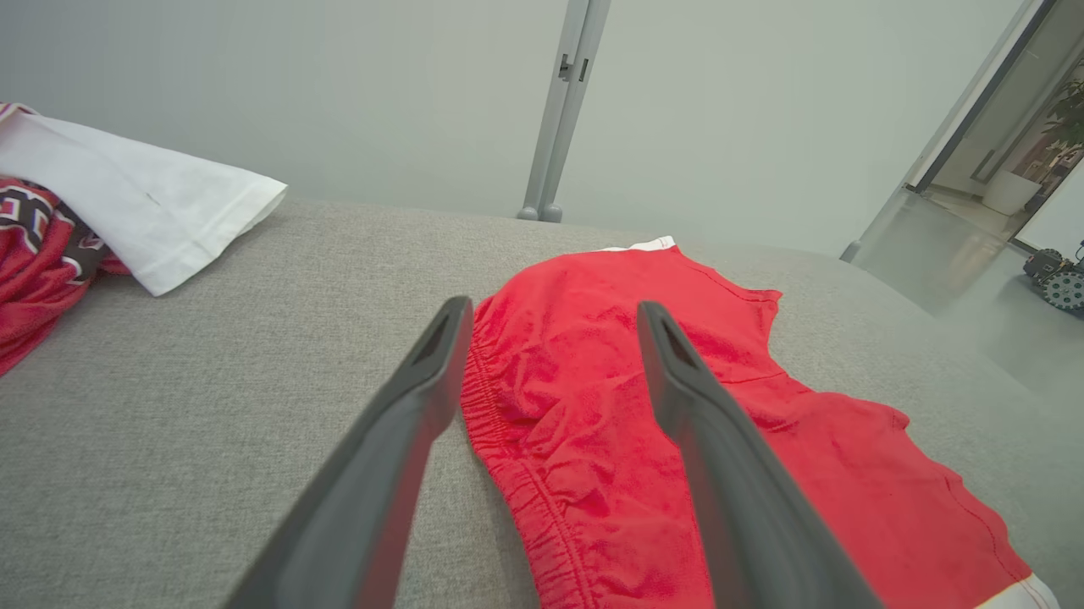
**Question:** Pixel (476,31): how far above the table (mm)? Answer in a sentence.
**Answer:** Pixel (476,31) is 114 mm above the table.

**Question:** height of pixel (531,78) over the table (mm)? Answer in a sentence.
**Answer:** Relative to the table, the height of pixel (531,78) is 71 mm.

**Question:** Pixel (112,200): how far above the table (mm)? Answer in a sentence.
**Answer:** Pixel (112,200) is 46 mm above the table.

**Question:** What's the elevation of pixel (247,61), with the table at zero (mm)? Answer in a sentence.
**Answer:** Pixel (247,61) is 24 mm above the table.

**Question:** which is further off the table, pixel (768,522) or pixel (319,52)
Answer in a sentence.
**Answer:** Of pixel (768,522) and pixel (319,52), pixel (768,522) is higher.

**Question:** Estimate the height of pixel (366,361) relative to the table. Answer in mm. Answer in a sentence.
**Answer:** Measured up from the table, pixel (366,361) is at 0 mm.

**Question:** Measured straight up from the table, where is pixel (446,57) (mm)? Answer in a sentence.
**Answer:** Pixel (446,57) is 75 mm above the table.

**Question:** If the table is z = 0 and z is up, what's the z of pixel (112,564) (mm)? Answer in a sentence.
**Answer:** Relative to the table, the height of pixel (112,564) is 0 mm.

